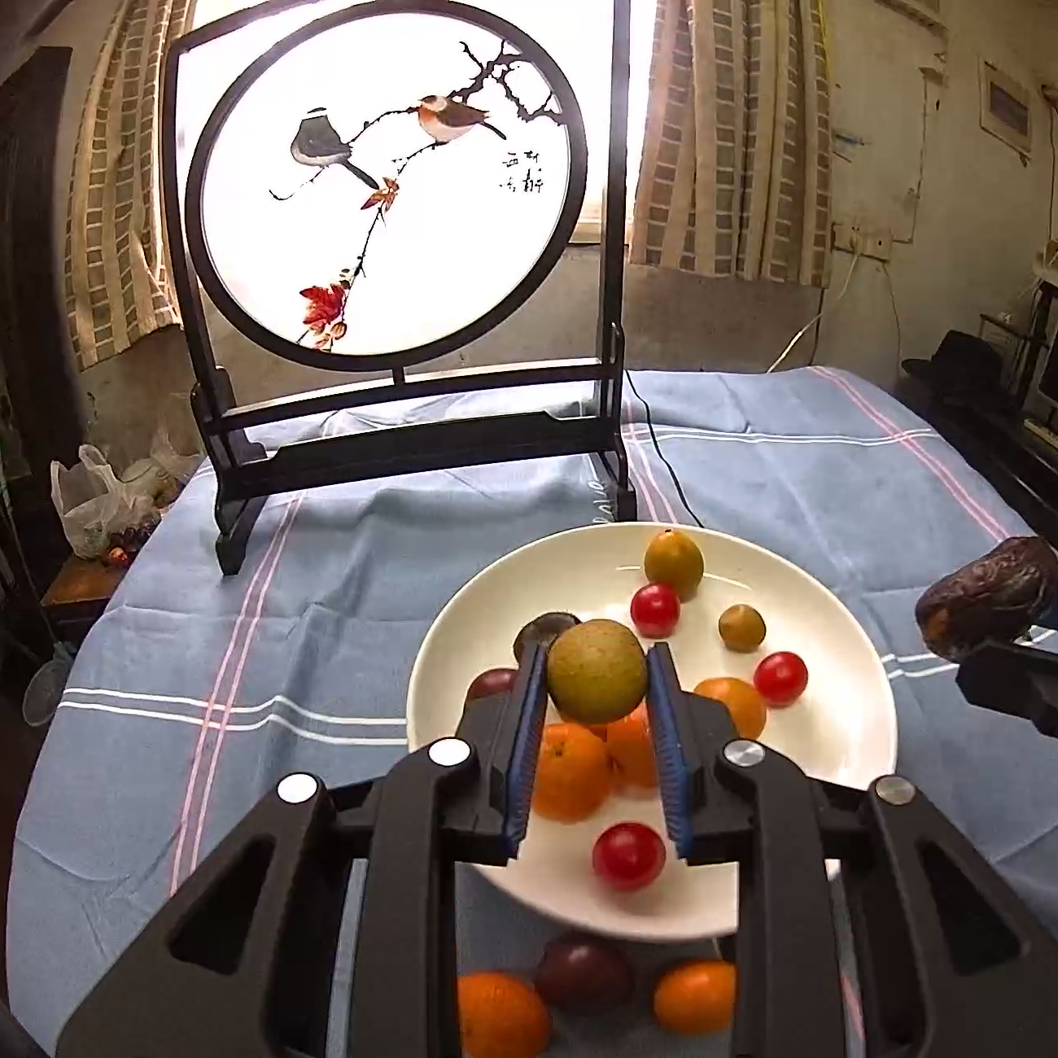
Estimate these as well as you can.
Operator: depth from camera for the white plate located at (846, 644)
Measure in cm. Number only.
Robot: 26.9
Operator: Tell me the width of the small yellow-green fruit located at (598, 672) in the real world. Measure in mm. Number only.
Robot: 23
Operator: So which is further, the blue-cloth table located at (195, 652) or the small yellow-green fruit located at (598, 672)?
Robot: blue-cloth table
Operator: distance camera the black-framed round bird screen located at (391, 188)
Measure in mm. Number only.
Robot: 268
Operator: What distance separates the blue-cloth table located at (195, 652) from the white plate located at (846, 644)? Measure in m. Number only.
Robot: 0.434
